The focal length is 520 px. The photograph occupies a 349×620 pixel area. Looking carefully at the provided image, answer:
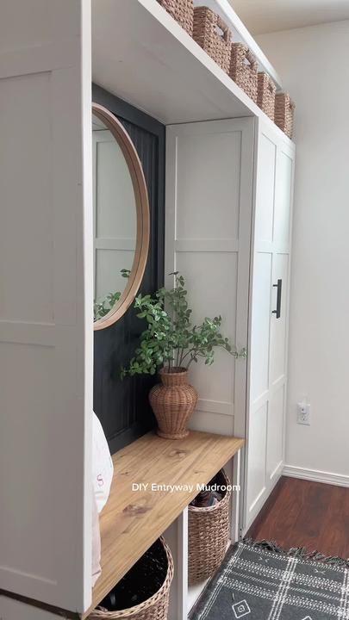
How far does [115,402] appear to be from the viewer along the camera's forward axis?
2.06 metres

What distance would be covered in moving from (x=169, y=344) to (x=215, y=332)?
0.21 metres

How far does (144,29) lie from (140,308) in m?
1.02

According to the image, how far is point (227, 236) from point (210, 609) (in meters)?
1.46

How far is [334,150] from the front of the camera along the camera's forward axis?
2795mm

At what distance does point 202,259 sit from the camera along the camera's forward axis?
2320 mm

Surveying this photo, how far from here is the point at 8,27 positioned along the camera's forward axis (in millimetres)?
1110

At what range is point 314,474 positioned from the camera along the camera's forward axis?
2.96 metres

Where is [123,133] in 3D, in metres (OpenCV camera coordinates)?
(-0.19, -0.65, 1.91)

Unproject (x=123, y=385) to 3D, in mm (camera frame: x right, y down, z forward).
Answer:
(-205, 305, 2107)

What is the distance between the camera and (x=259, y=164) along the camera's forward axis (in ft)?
7.34

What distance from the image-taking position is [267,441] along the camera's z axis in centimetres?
263

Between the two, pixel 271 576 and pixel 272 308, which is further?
pixel 272 308

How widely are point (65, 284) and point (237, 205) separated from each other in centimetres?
129

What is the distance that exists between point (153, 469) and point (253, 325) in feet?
2.53

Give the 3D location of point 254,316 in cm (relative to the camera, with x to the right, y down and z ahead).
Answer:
(35, 3, 229)

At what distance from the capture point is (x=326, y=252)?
285cm

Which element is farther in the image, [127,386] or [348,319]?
[348,319]

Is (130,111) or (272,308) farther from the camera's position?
(272,308)

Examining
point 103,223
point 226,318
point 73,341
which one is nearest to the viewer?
point 73,341

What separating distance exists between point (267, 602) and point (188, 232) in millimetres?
1518

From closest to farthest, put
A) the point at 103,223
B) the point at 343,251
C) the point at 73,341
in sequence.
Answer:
the point at 73,341, the point at 103,223, the point at 343,251

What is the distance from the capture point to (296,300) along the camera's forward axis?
293 cm
